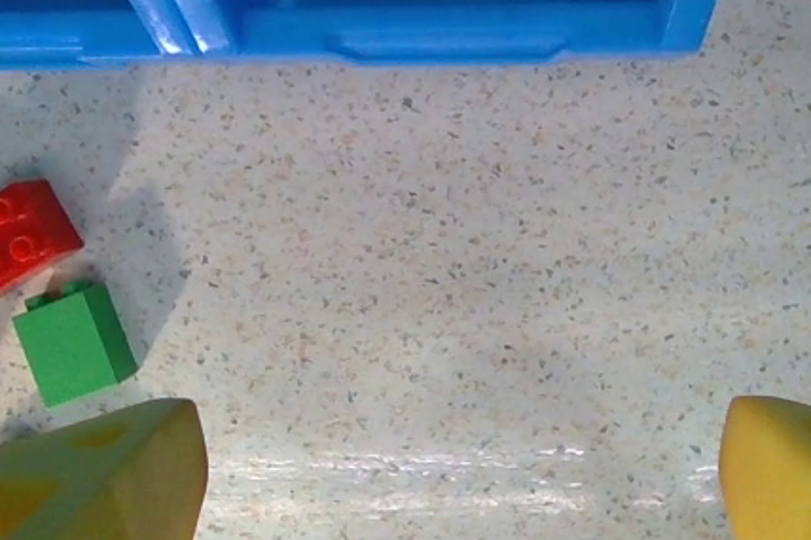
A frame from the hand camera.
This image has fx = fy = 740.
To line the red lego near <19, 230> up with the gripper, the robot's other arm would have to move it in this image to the right.
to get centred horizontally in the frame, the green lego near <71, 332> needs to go right.
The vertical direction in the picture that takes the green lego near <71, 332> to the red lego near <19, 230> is up.
